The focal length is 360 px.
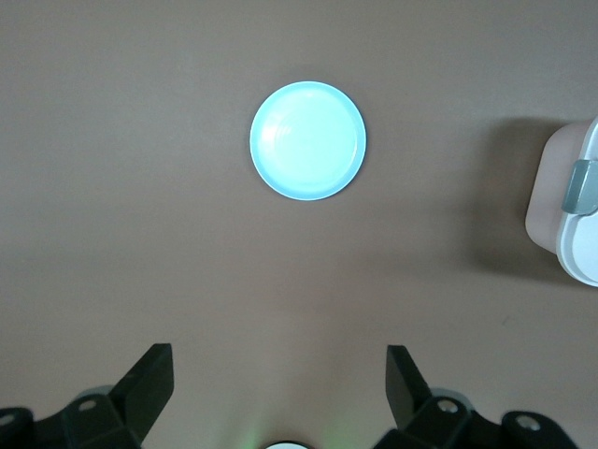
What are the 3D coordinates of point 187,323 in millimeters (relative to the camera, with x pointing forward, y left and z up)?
(666, 211, -174)

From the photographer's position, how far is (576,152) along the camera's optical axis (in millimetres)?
457

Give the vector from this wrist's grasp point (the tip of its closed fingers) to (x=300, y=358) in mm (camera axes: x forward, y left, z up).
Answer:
(499, -7, -176)

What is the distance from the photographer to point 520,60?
54.5 centimetres

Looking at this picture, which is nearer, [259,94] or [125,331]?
[259,94]

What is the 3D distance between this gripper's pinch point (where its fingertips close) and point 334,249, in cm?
46.2

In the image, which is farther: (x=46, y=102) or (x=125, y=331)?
(x=125, y=331)

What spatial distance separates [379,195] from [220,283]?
31.7 cm

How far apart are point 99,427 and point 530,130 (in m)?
0.66

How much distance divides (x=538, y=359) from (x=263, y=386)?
0.49 m

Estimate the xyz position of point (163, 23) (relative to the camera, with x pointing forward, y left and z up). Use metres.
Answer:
(0.571, 0.221, 0.326)

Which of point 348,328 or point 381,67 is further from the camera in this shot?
point 348,328

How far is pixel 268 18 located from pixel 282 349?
557 mm

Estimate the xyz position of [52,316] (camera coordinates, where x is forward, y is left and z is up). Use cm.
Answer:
(68.3, 47.4, -16.8)

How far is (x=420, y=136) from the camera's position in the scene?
57.6 centimetres

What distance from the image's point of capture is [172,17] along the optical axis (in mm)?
568

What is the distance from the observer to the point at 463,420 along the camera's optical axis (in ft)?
0.32

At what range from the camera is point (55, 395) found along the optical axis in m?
0.71

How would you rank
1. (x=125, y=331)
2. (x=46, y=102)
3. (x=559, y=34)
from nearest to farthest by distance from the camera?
(x=559, y=34), (x=46, y=102), (x=125, y=331)

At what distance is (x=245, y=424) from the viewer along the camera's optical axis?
27.45 inches

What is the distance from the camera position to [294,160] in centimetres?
59.0

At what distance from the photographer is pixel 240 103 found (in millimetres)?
586

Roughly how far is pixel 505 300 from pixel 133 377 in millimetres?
644

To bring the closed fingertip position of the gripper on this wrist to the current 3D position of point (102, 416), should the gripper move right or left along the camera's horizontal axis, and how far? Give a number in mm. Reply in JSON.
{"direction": "left", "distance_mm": 45}

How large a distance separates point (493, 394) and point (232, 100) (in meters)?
0.69

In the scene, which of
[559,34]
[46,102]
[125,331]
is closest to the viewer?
[559,34]

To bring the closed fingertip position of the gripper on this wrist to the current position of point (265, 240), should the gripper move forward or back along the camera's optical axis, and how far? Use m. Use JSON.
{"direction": "forward", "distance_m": 0.462}
